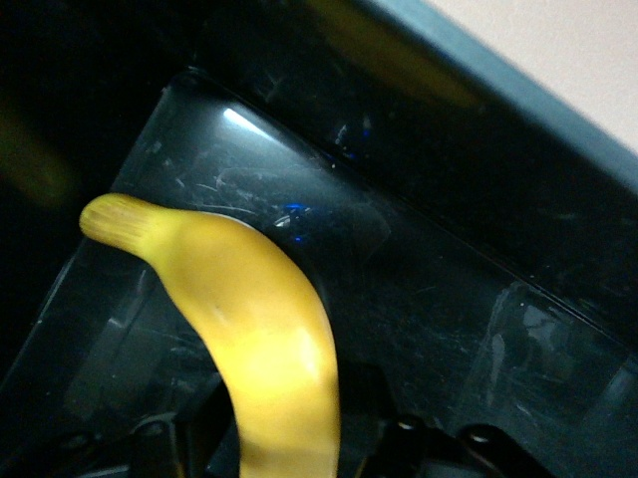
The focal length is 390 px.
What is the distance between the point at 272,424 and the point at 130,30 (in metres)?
0.122

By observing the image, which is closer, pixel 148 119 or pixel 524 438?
pixel 148 119

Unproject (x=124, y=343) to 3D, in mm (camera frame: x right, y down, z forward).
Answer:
(-78, 39, 151)

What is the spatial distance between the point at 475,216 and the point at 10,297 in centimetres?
15.1

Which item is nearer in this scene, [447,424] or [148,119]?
[148,119]

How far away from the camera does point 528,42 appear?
0.449ft

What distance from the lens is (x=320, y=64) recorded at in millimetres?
80

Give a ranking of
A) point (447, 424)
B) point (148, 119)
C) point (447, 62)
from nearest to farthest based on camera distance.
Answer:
point (447, 62) < point (148, 119) < point (447, 424)

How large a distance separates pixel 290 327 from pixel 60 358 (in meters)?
0.101

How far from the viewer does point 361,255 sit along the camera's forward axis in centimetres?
14.7

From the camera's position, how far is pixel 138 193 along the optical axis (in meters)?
0.141

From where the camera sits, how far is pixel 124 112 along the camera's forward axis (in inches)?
4.82

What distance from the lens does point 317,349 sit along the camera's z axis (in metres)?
0.123

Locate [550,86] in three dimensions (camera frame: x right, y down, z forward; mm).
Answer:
(83, -57, 140)

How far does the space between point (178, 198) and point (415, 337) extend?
105 millimetres

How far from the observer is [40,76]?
0.087m

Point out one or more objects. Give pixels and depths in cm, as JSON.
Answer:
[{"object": "yellow banana", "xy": [254, 340], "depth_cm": 11.9}, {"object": "box floor", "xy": [439, 300], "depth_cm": 15.1}]

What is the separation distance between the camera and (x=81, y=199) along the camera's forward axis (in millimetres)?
129
